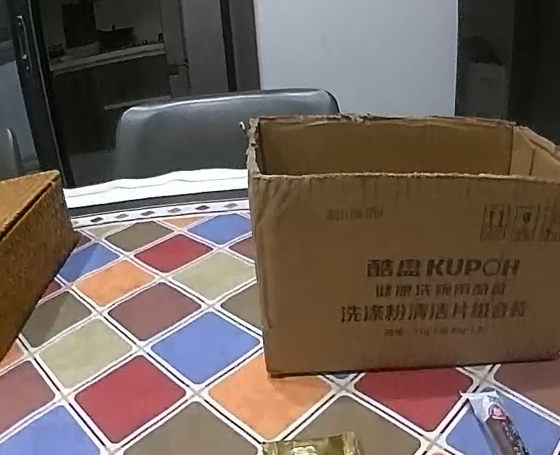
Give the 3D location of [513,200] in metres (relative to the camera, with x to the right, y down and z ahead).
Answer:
(0.139, -0.023, 0.275)

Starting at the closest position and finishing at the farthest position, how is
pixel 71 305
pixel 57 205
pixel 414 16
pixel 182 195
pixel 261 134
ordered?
pixel 261 134 < pixel 71 305 < pixel 57 205 < pixel 182 195 < pixel 414 16

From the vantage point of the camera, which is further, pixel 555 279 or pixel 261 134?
pixel 261 134

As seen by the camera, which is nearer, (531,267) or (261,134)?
(531,267)

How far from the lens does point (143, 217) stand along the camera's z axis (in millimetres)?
627

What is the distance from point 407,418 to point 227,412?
122 mm

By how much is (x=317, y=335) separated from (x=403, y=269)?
0.242 feet

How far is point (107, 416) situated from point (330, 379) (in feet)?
0.532

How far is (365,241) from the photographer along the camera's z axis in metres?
0.289

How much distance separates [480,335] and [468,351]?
16 mm

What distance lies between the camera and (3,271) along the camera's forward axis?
40.0cm

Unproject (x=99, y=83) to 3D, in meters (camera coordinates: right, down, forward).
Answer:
(-1.247, -1.087, 3.277)

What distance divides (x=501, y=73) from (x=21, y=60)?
3.092 m

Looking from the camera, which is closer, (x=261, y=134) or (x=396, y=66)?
(x=261, y=134)

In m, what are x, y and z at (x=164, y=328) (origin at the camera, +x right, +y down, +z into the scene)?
(-0.098, 0.083, 0.404)

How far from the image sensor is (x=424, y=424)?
293 millimetres

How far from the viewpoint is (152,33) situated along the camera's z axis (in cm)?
338.9

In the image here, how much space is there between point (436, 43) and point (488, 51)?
2.407m

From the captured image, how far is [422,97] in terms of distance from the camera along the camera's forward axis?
1.451 metres

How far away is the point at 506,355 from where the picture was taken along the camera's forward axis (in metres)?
0.333

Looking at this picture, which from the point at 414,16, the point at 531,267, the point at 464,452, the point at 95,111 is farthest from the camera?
the point at 95,111

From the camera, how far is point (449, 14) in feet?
4.370

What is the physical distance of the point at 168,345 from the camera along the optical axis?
1.256 feet
